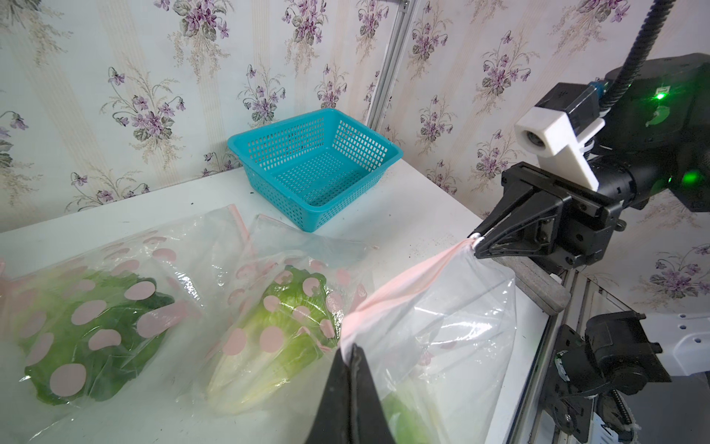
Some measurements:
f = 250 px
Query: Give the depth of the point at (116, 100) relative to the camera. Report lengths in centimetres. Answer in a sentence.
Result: The distance between the lens and the point at (116, 100) is 41.6 centimetres.
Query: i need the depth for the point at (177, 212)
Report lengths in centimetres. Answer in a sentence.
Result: The camera sees the point at (177, 212) at a depth of 48.7 centimetres.
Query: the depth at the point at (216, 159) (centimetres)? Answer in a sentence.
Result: The z-distance from the camera to the point at (216, 159) is 60.1 centimetres.
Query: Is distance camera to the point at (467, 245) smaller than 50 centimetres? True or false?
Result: True.
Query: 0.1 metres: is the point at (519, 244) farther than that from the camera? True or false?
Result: True.
